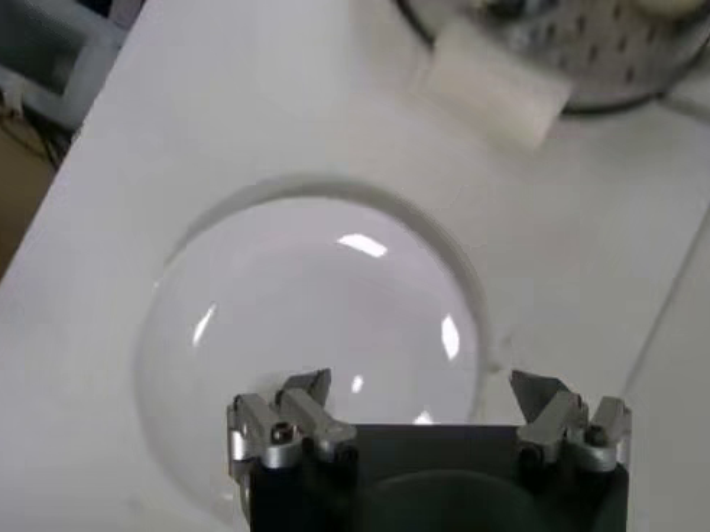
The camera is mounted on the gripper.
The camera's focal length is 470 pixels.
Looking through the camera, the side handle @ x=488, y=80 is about 26.2 centimeters away.
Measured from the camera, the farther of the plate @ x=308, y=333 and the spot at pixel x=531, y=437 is the plate @ x=308, y=333.
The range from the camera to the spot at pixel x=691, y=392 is 49.6 centimeters.
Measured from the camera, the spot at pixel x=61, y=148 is 95.5 centimeters away.
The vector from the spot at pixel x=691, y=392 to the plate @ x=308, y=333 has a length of 43.2 centimeters.
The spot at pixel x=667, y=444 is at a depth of 49.7 centimeters.
